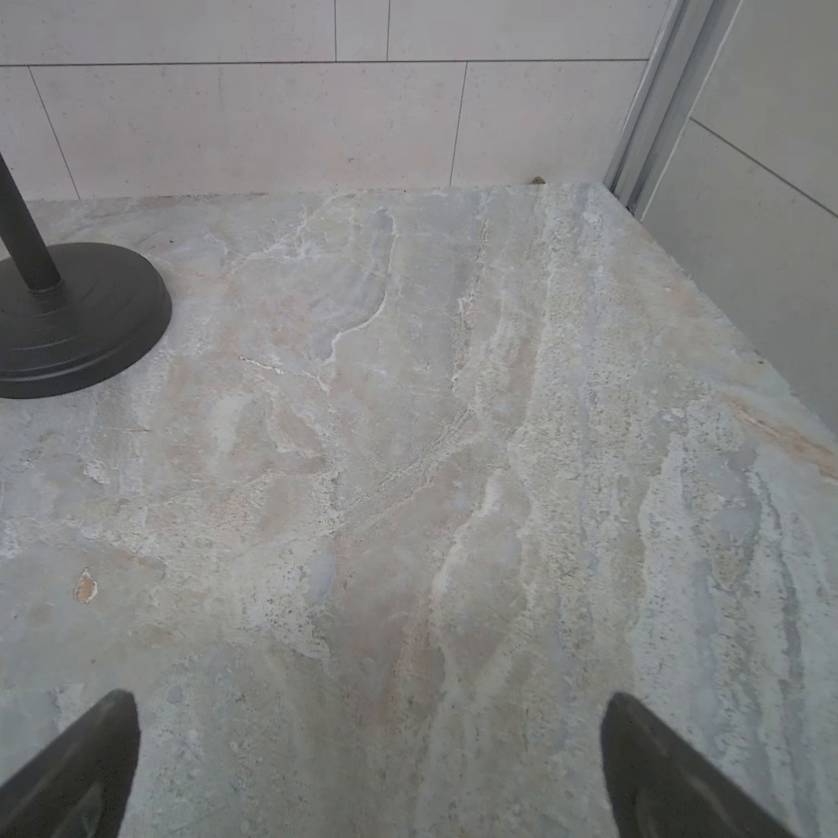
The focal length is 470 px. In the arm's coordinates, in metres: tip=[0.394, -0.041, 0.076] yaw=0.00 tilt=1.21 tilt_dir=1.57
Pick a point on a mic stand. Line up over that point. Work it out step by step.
Mic stand: pixel (52, 319)
Spot straight below the gripper: (364, 778)
Gap right in the image ≈ -0.170 m
Gap up in the image ≈ 0.186 m
Image right, in the arm's axes = (cos(yaw), sin(yaw)) = (cos(0.00), sin(0.00)) = (1.000, 0.000)
Image up, in the arm's axes = (-sin(yaw), cos(yaw)) = (0.000, 1.000)
Move = gap right · image right + gap up · image up = -0.170 · (1.000, 0.000) + 0.186 · (0.000, 1.000) = (-0.170, 0.186) m
Goal = tip + move = (0.394, -0.041) + (-0.170, 0.186) = (0.224, 0.145) m
Length of the move = √((-0.170)² + 0.186²) = 0.252 m
Lined up already (within 0.02 m)? 0.252 ≥ 0.02, so no
